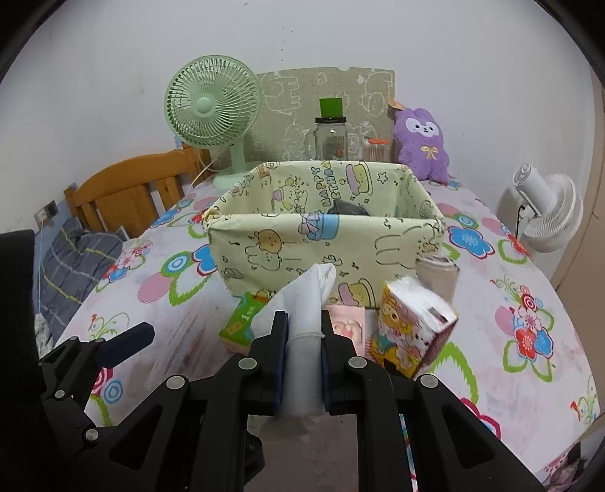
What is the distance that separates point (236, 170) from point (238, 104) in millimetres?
196

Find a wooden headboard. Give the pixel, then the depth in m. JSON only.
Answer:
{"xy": [125, 186], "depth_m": 0.692}

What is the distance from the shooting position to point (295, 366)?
0.083m

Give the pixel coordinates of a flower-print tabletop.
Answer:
[503, 340]

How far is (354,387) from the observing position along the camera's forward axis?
6.8cm

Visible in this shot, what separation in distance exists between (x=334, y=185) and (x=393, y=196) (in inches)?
3.08

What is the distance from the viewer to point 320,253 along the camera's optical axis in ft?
0.576

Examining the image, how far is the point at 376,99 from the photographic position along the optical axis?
497mm

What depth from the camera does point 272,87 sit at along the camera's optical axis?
20.06 inches

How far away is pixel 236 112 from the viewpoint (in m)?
0.379

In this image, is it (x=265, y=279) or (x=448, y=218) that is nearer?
(x=265, y=279)

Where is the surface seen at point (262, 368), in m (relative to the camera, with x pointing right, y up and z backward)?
(-0.014, -0.039, -0.076)

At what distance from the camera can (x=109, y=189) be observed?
705 millimetres

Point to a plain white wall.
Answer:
(378, 34)

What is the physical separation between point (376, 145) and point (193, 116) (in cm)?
42.2

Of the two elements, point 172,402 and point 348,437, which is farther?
point 348,437

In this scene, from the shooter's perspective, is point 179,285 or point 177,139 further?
point 177,139

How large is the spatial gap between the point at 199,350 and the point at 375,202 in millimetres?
263

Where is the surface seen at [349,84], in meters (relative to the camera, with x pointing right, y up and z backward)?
(0.132, 0.463, -0.483)

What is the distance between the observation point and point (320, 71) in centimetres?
46.8
